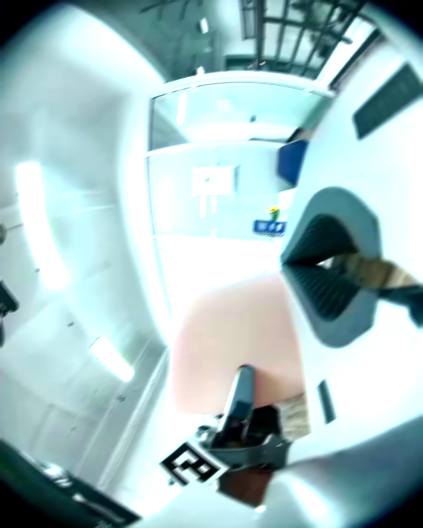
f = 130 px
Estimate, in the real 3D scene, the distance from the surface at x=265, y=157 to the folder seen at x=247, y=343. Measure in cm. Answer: Approximately 166 centimeters
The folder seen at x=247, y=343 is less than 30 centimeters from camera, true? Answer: Yes
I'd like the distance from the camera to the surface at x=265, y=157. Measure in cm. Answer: Approximately 112 centimeters
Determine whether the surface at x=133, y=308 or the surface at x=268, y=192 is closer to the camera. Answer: The surface at x=268, y=192
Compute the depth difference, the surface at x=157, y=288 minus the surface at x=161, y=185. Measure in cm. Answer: Approximately 73 centimeters
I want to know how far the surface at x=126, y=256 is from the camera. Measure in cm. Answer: Approximately 209 centimeters
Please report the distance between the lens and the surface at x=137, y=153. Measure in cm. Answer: Approximately 134 centimeters
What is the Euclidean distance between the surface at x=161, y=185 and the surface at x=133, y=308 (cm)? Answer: Approximately 260 centimeters
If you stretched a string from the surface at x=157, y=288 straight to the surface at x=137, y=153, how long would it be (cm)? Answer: Approximately 211 centimeters
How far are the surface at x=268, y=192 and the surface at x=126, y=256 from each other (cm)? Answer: Approximately 235 centimeters
